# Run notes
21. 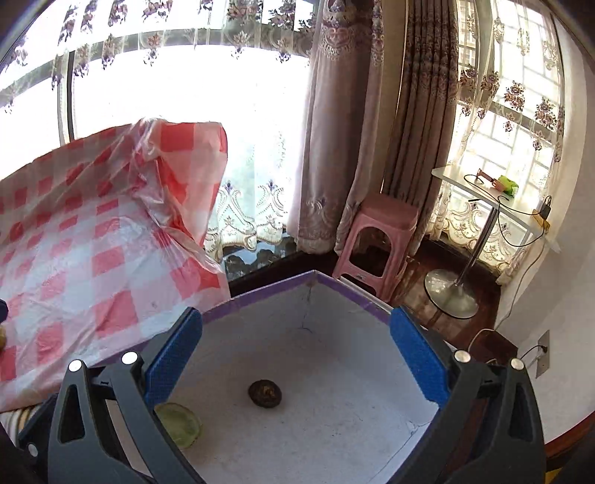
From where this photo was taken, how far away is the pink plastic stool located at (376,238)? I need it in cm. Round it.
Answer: 142
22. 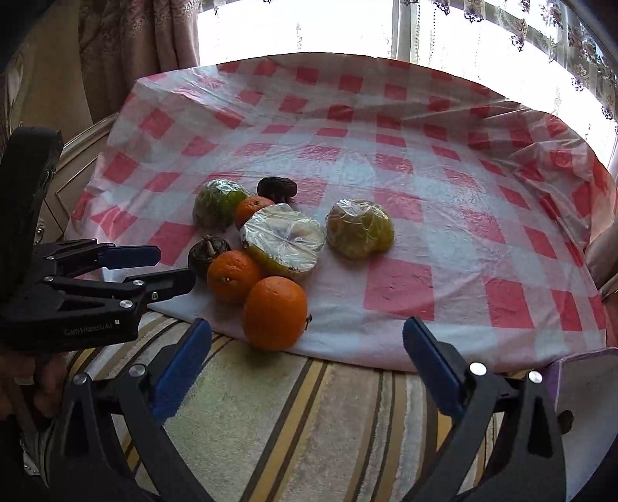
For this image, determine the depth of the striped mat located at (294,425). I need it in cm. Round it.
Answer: 10
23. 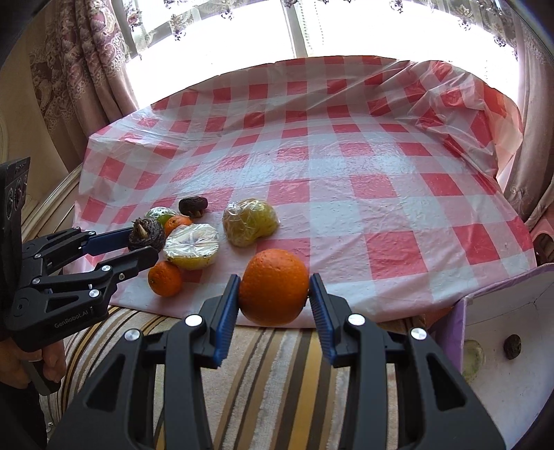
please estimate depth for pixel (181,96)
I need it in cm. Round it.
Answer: 55
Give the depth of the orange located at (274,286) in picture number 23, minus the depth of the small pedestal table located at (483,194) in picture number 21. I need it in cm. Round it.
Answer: -59
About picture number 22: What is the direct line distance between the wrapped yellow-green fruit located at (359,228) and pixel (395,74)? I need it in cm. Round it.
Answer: 54
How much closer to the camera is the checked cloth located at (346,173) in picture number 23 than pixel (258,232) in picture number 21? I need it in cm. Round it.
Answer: 90
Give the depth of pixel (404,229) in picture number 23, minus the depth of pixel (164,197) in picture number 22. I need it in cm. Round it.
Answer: -8
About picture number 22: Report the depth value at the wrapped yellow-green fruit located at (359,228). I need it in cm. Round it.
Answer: 19
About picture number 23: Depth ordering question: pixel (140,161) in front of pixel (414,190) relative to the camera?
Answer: nope
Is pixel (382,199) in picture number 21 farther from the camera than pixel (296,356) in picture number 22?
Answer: yep
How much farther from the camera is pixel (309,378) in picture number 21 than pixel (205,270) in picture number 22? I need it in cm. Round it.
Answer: 9
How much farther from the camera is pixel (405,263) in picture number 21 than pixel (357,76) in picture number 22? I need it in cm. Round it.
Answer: 74
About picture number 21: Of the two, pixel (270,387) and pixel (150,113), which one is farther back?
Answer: pixel (150,113)
